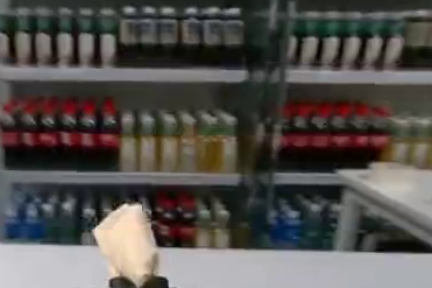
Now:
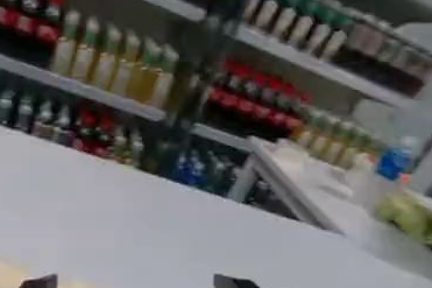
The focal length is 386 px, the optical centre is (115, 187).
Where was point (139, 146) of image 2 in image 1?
[224, 214]
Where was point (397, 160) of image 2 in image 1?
out of view
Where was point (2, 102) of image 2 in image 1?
[86, 211]
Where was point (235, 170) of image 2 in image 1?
[334, 207]
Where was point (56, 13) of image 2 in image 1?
[113, 120]
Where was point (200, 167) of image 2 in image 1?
[294, 214]
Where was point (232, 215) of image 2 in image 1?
[352, 267]
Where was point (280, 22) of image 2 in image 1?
[325, 53]
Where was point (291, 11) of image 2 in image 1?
[333, 38]
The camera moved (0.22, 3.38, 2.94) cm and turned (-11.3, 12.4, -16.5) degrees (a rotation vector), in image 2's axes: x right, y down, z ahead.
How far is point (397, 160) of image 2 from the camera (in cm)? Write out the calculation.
Same point in image 1: out of view, so can't triangulate
Depth by eye ≈ 98.5 cm
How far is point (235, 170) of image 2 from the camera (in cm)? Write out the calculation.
Same point in image 1: (334, 207)
Lens distortion: small
With the camera's turn undone = (334, 207) rotated by (11.3, -12.4, 16.5) degrees = (232, 178)
Disparity in y = 178 - 170 = 8 px, too small to triangulate
Depth by eye ≈ 155.0 cm
